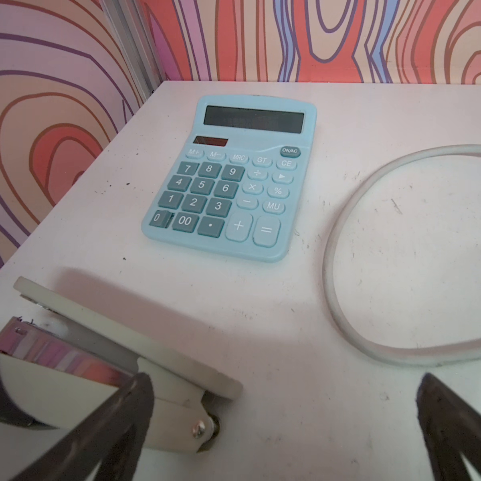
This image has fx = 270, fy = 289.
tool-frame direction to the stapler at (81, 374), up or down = down
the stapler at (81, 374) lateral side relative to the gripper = left
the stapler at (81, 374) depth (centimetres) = 13.3
